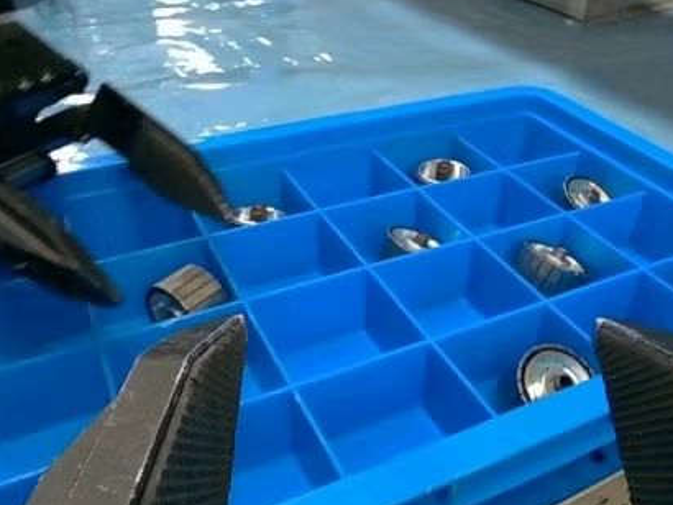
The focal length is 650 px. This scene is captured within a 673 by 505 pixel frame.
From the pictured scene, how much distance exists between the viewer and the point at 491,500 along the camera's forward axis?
0.185 meters

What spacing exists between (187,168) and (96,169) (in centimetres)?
4.5

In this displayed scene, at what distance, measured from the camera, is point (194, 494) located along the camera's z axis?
2.89 inches

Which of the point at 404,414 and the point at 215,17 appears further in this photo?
the point at 215,17

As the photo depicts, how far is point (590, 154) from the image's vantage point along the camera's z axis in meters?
0.362

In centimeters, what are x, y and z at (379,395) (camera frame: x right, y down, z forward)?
(1.7, 5.4, 23.9)

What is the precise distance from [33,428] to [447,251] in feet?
0.591

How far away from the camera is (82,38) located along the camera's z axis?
2.220 feet

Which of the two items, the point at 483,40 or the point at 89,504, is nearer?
the point at 89,504

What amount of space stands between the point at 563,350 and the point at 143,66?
0.491 m

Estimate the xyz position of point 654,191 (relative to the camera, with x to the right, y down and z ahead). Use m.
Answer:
(0.163, -0.031, 0.330)

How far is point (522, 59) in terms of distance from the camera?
2.129ft

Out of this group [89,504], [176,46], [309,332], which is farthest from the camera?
[176,46]

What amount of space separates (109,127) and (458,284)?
6.67 inches

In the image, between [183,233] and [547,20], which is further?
[547,20]

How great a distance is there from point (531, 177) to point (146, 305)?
21.0 centimetres

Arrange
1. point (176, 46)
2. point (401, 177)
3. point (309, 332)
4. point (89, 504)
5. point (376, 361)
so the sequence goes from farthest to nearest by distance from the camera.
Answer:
point (176, 46), point (401, 177), point (309, 332), point (376, 361), point (89, 504)

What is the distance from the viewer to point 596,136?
0.367 metres

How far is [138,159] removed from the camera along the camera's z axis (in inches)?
11.14

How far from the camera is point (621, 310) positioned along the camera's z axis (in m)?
0.274

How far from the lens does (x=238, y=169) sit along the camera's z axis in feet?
1.069

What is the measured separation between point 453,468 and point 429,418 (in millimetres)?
77

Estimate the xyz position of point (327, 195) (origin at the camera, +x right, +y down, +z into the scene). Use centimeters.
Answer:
(-0.4, -3.0, 35.3)
